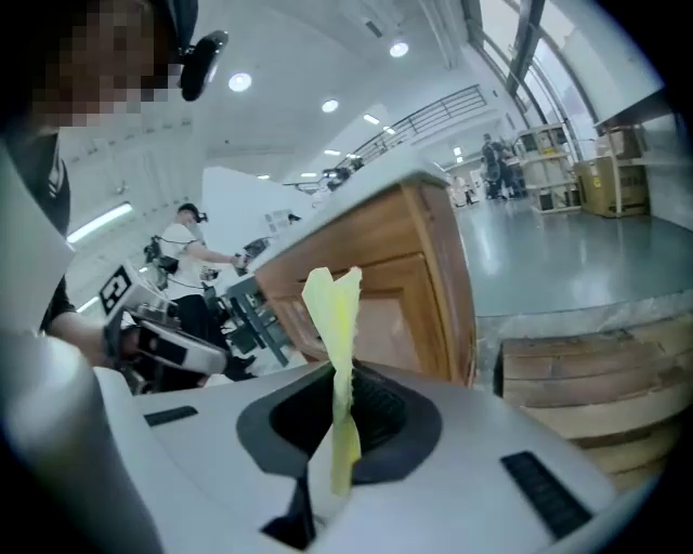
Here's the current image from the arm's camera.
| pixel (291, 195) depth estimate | 434.2 cm. |
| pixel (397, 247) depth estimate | 17.8 cm. |
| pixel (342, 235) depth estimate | 22.0 cm. |
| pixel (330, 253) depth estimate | 25.3 cm. |
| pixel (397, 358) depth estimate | 27.8 cm. |
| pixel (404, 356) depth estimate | 26.4 cm. |
